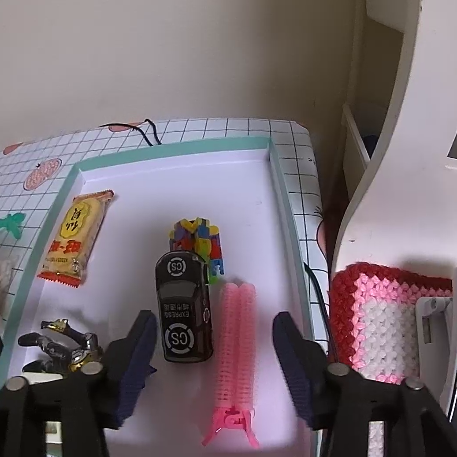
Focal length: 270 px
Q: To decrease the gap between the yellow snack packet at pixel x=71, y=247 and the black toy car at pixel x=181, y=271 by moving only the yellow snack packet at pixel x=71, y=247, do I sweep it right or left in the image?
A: right
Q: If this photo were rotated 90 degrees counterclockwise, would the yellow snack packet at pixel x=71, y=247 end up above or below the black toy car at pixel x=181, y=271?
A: below
